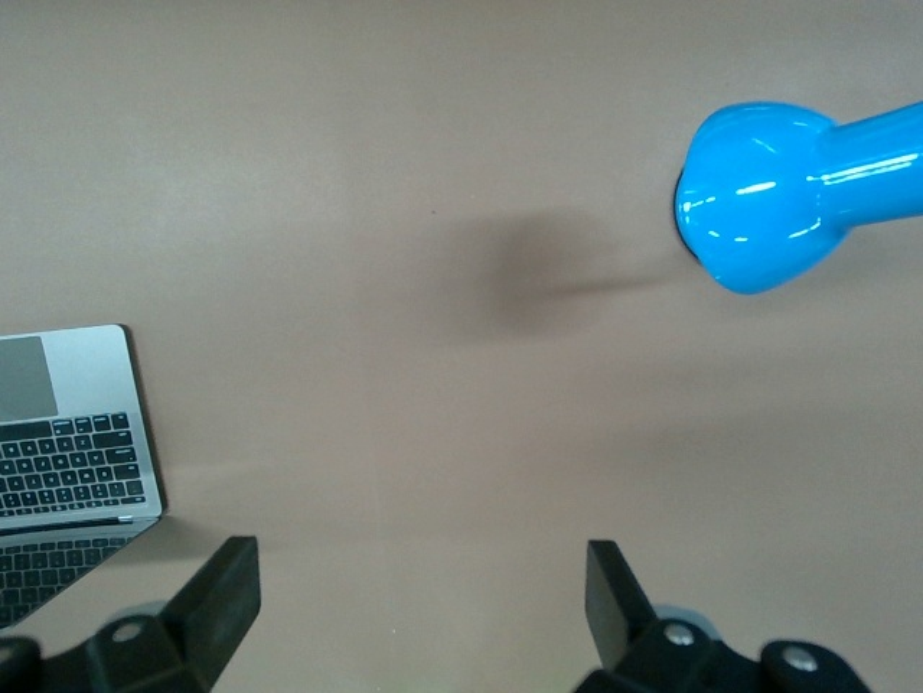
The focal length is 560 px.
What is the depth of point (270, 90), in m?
0.54
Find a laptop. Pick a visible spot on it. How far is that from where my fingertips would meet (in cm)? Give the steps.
Where the fingertips would meet: at (428, 552), depth ≈ 16.4 cm
Laptop: at (81, 490), depth ≈ 59.1 cm
Ahead = object depth - fingertip depth = 59.1 - 16.4 = 42.7 cm
Right of the fingertips ≈ -40.0 cm
Down from the fingertips ≈ 9.1 cm
Total distance = sqrt(ahead^2 + right^2 + down^2) = sqrt(42.7^2 + (-40.0)^2 + 9.1^2) = 59.2 cm
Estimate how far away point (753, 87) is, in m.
0.54
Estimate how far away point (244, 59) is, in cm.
53.3
